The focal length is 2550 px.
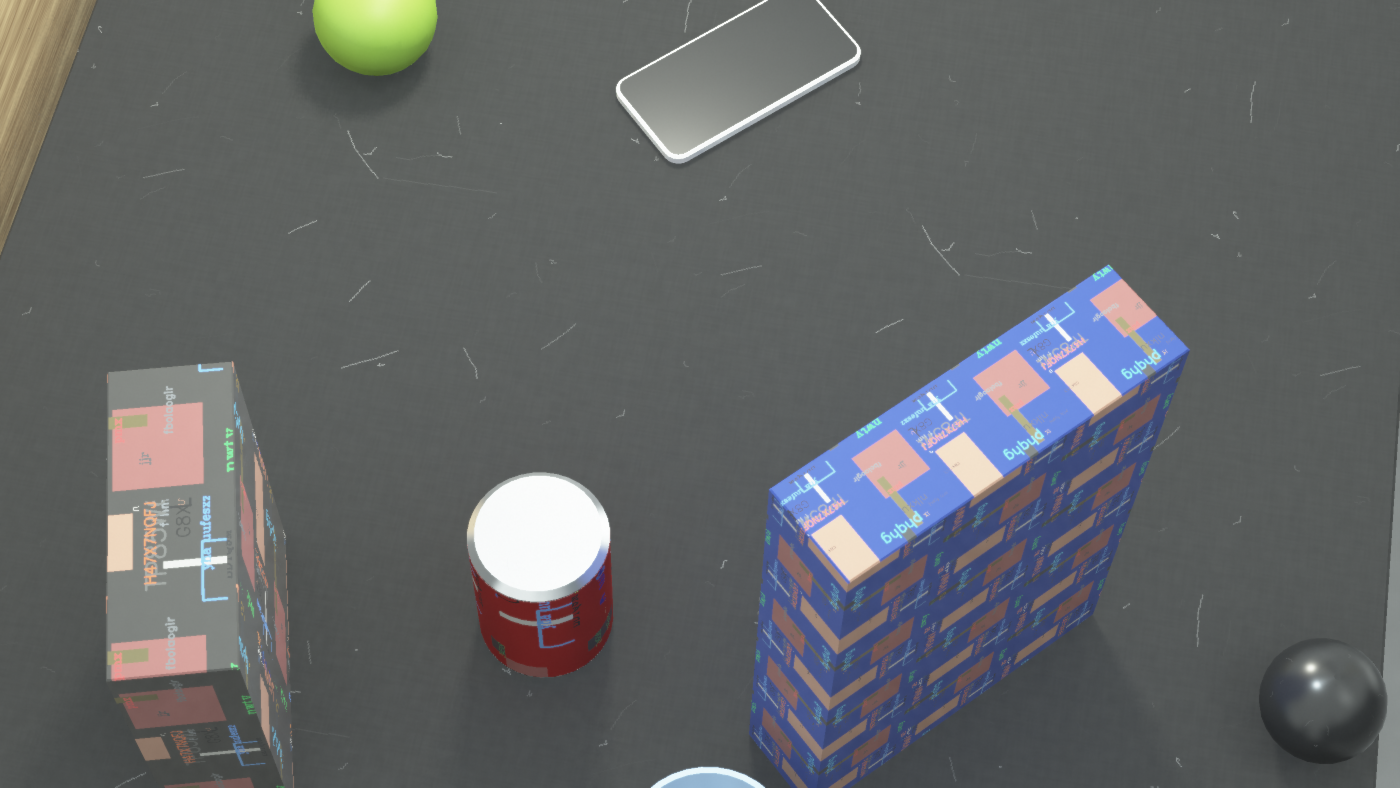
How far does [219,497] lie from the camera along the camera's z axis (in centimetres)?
122.1

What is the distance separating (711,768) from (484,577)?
15.2 centimetres

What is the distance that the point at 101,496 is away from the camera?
1.444 m

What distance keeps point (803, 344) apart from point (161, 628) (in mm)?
461

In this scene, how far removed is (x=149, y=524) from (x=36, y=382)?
0.300m

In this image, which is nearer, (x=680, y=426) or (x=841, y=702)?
(x=841, y=702)

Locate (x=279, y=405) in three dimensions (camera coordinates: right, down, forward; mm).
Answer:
(-243, 7, 1473)

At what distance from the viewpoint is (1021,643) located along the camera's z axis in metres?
1.364

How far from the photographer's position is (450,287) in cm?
151.3

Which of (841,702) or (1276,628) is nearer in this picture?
(841,702)

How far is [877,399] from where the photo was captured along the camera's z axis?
1.480 meters

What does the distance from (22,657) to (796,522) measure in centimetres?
51.0

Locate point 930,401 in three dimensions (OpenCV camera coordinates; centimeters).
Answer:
(10.3, 0.3, 114.0)

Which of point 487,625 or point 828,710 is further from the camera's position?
point 487,625

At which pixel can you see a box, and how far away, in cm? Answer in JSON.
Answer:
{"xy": [195, 582], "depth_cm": 119.9}

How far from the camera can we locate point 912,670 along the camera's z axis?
1.268 metres

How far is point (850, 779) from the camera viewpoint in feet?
4.438

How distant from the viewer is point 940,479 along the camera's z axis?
112.1cm
